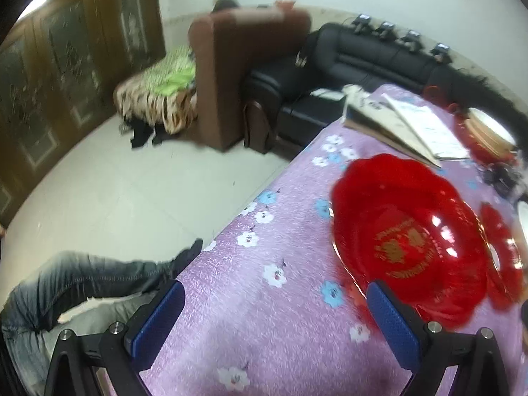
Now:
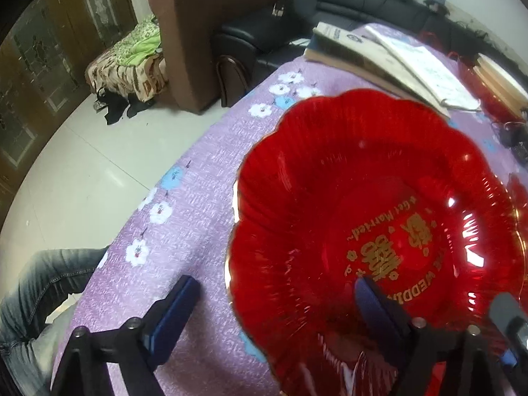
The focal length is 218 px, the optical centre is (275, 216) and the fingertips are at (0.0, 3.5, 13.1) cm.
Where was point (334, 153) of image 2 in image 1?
[367, 191]
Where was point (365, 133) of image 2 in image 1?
[385, 180]
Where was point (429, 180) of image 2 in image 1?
[422, 209]
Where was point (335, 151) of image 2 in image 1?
[368, 190]
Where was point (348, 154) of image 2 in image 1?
[374, 192]
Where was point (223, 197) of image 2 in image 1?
[306, 211]
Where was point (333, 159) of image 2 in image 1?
[366, 194]
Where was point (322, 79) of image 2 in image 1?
[356, 142]
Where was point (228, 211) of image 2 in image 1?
[310, 219]
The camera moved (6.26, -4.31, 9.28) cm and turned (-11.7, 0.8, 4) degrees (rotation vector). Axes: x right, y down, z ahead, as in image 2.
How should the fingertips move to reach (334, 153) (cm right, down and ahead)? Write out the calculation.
Match in image 1: (367, 191)
Lens distortion: too large to triangulate
Depth by eye ≈ 13.6 cm
Right of the camera ≈ 3.9 cm
Down from the camera ≈ -4.2 cm
Offset = (right, down, depth) - fingertips = (3.9, -4.2, 13.6) - (0.0, 3.5, 13.1) = (3.9, -7.7, 0.5) cm
Between the fingers? no
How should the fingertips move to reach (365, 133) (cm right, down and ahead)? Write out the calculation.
Match in image 1: (385, 180)
Lens distortion: too large to triangulate
Depth by eye ≈ 13.8 cm
Right of the camera ≈ 6.4 cm
Down from the camera ≈ -6.0 cm
Offset = (right, down, depth) - fingertips = (6.4, -6.0, 13.8) - (0.0, 3.5, 13.1) = (6.4, -9.5, 0.7) cm
Between the fingers? no
